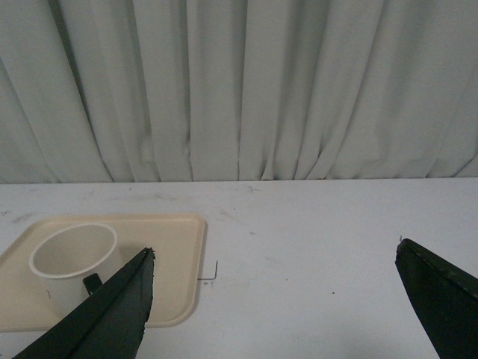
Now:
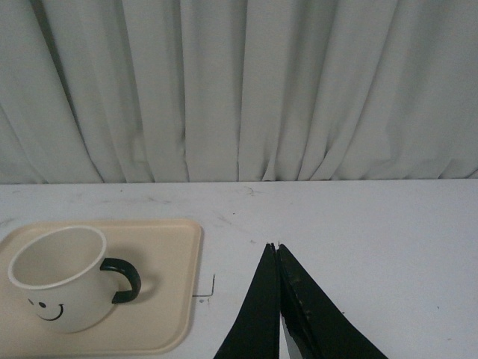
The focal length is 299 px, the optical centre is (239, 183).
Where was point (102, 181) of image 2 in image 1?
[112, 180]
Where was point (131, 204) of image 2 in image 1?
[140, 201]
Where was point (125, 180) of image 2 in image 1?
[133, 180]
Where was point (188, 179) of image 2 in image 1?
[192, 179]
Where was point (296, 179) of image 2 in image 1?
[293, 178]
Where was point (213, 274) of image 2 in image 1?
[216, 260]
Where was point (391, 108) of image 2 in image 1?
[379, 111]
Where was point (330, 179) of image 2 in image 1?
[324, 178]
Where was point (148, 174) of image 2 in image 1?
[155, 174]
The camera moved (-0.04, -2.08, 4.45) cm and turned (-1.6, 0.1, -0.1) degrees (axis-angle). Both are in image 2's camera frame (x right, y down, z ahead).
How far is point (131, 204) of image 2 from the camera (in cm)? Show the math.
Match in image 1: (140, 201)
Lens distortion: small
Corrected for the turn = (140, 201) rotated by (1.6, -0.1, 0.1) degrees = (140, 192)
Disparity in y = 192 - 204 = -12 px
Pixels from centre = 192 - 183 = 9 px
Depth = (focal length * move down - pixels from centre * move ahead) / disparity = (299 * (-2.08) - 9 * 4.45) / (-12) = (-621.92 - 40.05) / (-12) = -661.97 / (-12) = 55.2 cm
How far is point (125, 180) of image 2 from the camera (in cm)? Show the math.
Match in image 1: (133, 180)
Lens distortion: small
Corrected for the turn = (133, 180) rotated by (1.6, -0.1, 0.1) degrees = (132, 171)
Disparity in y = 171 - 180 = -9 px, too small to triangulate
Estimated depth: about 61.6 cm
